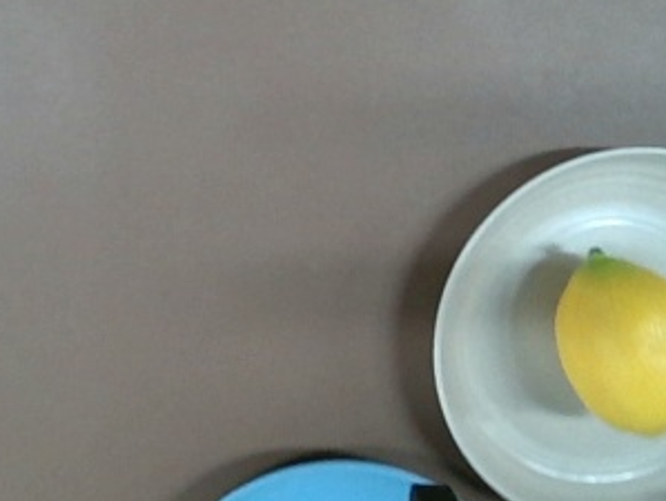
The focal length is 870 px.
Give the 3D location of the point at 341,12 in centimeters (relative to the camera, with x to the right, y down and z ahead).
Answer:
(0.4, -11.8, 42.4)

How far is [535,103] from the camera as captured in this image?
0.45m

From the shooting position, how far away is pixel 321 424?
461mm

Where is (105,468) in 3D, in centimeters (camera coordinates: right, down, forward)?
(-11.9, 11.4, 44.6)

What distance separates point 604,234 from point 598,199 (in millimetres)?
19

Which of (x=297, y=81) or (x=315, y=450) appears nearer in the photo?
(x=297, y=81)

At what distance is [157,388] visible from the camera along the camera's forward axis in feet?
1.45

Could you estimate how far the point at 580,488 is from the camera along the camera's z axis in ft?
1.55

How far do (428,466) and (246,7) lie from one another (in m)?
0.26

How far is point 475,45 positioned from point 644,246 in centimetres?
13.5

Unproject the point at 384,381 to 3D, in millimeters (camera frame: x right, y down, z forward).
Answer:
(25, 68, 462)

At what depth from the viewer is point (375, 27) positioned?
428 millimetres

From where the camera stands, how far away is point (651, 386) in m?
0.41

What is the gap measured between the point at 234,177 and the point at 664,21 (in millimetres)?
229

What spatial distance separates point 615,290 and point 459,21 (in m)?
0.15

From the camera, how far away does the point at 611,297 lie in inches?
16.37

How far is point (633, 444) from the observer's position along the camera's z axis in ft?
1.57

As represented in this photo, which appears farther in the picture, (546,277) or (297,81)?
(546,277)

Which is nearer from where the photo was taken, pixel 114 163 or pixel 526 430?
pixel 114 163

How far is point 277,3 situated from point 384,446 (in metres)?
0.23

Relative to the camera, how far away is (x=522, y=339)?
462 mm
